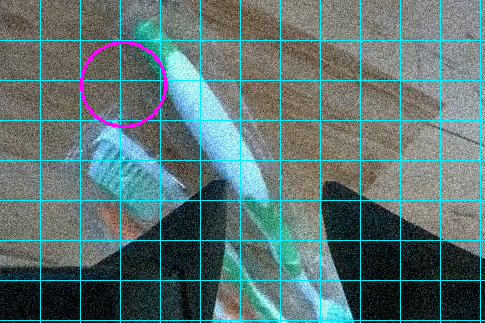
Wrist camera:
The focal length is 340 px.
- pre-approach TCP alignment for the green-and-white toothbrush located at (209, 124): 19 millimeters left; 25 millimeters up.
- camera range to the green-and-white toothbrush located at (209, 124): 97 millimeters.
